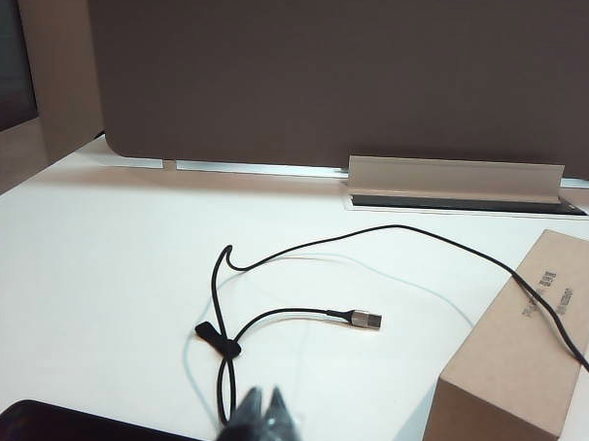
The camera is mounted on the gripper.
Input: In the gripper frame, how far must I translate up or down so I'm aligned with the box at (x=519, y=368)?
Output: 5.0 inches down
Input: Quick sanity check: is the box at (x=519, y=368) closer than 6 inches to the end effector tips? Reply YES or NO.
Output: NO
